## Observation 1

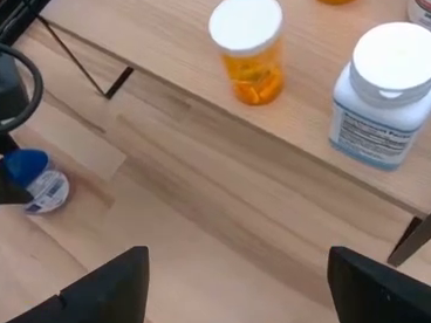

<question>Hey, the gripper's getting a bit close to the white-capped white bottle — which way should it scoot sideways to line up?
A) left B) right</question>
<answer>B)</answer>
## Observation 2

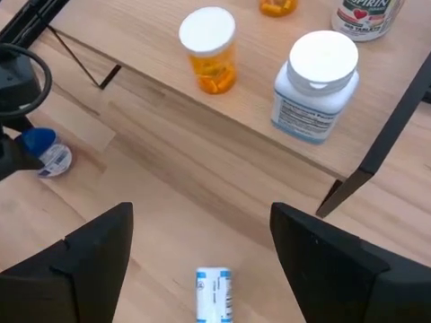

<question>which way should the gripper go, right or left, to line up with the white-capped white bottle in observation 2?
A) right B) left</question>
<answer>A)</answer>
